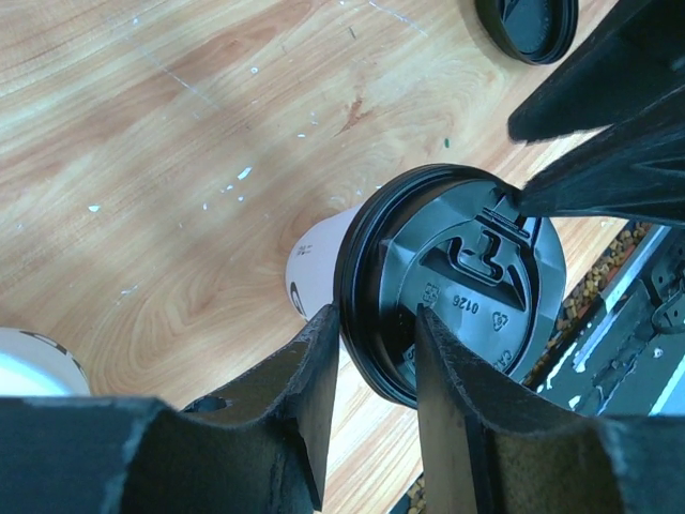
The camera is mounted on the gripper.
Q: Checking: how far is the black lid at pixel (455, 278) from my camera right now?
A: 15.4 centimetres
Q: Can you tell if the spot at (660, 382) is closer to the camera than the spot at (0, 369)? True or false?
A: False
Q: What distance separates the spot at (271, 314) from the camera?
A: 25.0 centimetres
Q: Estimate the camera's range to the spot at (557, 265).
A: 16.3 centimetres
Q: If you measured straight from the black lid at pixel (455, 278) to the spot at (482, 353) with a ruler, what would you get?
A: 2.9 centimetres
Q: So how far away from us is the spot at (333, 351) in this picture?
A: 11.6 centimetres
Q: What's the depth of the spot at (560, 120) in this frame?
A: 15.9 centimetres
